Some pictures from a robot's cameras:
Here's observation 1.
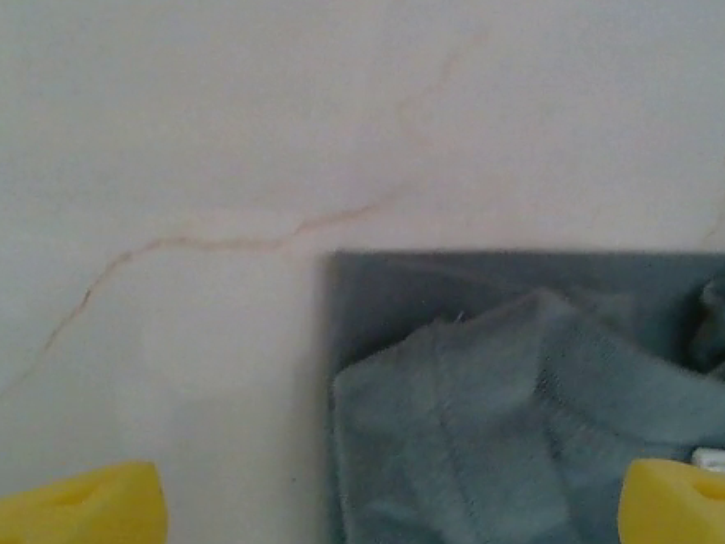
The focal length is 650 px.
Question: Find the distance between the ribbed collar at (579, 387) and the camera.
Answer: 0.158 meters

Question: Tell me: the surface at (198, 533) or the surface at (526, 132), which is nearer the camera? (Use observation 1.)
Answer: the surface at (198, 533)

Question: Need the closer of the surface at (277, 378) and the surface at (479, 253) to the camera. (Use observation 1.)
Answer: the surface at (277, 378)

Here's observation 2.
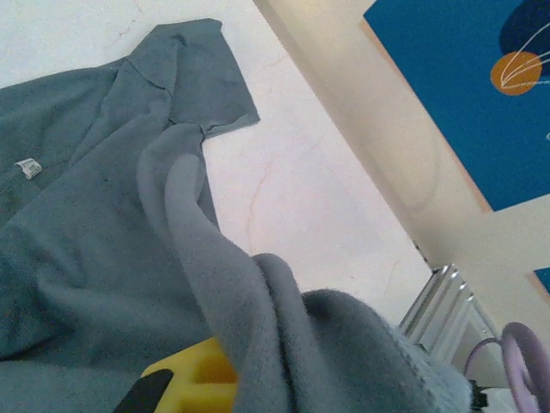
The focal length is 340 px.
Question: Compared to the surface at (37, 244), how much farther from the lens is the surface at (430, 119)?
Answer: 0.289 meters

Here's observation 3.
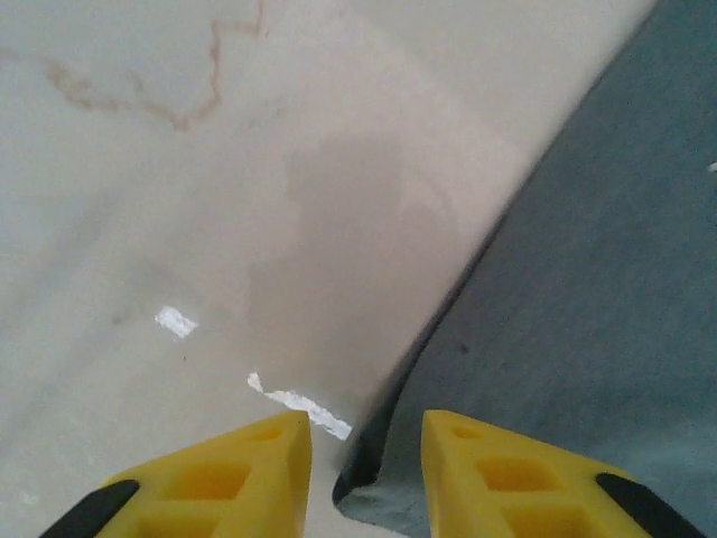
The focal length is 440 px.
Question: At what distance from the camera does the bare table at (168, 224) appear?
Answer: 0.112 meters

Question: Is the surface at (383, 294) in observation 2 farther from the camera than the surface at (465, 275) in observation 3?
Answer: yes

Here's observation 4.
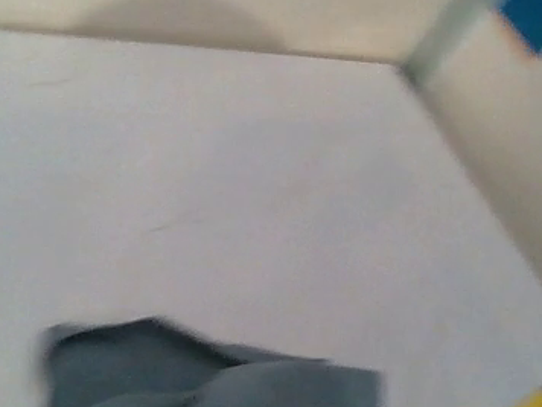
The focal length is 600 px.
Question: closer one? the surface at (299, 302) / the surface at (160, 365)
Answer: the surface at (160, 365)

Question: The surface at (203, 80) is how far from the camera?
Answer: 0.629 meters

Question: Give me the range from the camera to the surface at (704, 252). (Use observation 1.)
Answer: 0.230 meters

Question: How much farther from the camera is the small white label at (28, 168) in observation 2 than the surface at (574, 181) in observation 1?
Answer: 0.131 meters

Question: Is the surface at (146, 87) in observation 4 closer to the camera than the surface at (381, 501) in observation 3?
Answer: no

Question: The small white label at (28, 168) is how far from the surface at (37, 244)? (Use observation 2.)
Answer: 0.093 meters

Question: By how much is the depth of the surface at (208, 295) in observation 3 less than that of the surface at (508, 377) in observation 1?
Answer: 0.035 meters

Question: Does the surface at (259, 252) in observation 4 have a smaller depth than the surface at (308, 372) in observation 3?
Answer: no

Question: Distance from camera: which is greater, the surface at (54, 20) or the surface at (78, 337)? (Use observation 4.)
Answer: the surface at (54, 20)

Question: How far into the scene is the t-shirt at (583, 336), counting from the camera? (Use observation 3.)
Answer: 0.121 meters

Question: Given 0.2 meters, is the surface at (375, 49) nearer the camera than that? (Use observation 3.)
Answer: yes

